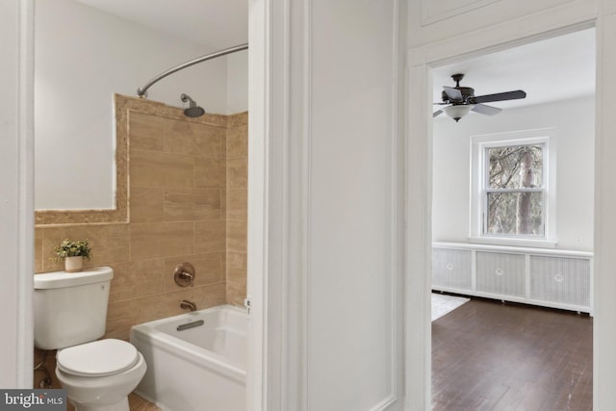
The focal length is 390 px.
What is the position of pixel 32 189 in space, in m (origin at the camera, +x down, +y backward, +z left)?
(-0.04, -0.91, 0.64)

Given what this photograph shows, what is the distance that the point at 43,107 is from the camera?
231 cm

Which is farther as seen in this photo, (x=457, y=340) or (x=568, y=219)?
(x=568, y=219)

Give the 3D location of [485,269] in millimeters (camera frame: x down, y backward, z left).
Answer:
(844, -5184, -2359)

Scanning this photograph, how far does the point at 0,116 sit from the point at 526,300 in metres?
5.45

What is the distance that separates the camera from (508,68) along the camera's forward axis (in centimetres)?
366

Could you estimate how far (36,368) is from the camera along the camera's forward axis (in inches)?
88.6

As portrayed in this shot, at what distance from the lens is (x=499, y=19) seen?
68.8 inches

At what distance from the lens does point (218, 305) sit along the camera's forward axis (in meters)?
3.23

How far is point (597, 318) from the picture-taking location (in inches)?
58.6

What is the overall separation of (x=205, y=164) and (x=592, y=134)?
14.6 feet

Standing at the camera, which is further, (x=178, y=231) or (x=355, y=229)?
(x=178, y=231)

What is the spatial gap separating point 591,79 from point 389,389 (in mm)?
3821

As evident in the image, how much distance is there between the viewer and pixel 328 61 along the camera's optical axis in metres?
1.62

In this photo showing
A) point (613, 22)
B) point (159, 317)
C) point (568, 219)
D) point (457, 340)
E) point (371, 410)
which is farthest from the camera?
point (568, 219)

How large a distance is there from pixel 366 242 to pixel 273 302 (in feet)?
1.95

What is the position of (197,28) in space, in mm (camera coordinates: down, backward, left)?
(-1259, -2773, 783)

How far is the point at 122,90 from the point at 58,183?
745mm

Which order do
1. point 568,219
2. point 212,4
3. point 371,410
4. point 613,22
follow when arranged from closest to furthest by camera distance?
point 613,22 < point 371,410 < point 212,4 < point 568,219

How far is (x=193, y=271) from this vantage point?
9.96 feet

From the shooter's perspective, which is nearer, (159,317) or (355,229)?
(355,229)

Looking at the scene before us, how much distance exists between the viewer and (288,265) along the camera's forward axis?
4.83 ft

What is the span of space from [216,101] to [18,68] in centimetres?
239
